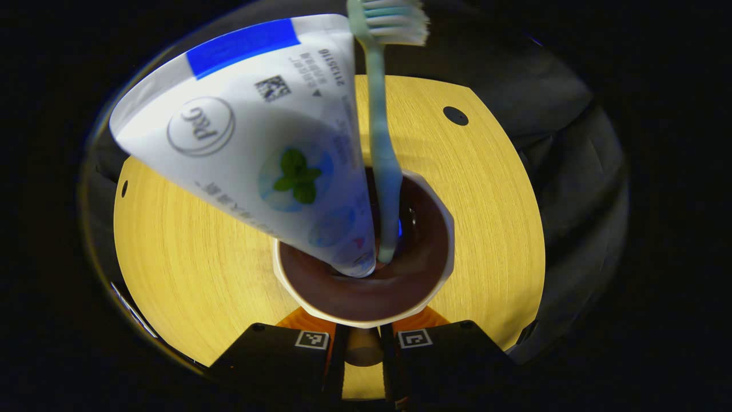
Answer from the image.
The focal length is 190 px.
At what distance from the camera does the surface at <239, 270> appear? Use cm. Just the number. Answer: 18.9
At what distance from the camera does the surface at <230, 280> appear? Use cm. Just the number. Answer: 18.3
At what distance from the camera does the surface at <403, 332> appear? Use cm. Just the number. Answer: 6.8
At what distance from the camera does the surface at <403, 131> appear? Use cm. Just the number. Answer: 26.3
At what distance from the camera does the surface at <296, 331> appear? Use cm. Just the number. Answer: 6.7
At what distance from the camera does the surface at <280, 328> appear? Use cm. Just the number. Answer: 6.7
